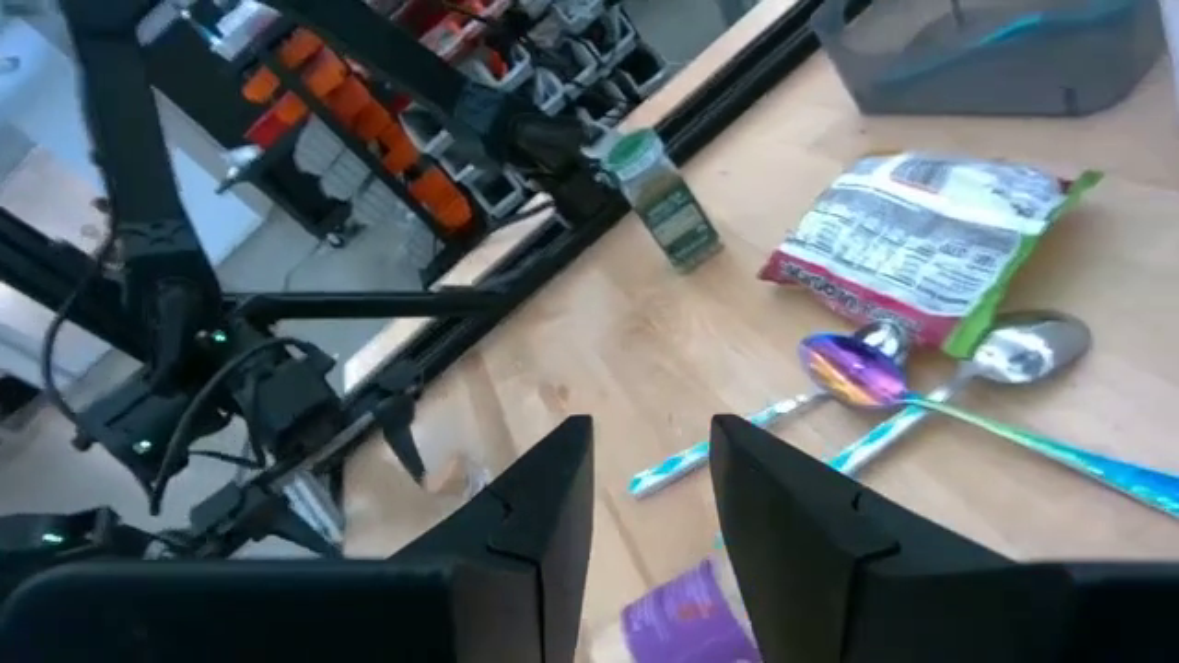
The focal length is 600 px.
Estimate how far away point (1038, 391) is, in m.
0.27
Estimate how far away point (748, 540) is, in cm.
8.6
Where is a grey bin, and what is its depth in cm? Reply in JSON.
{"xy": [955, 63], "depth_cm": 37.3}
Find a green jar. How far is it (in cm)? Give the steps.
Location: (645, 174)
Edges: (622, 139), (703, 260)
Size in the image = √((703 - 622)² + (260 - 139)²) = 146 px
Physical size ≈ 11.1 cm
Depth = focal length · physical size / size in the image = 600 · 11.1 / 146 = 45.6 cm
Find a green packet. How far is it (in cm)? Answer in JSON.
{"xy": [910, 245], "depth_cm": 32.6}
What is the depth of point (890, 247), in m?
0.33
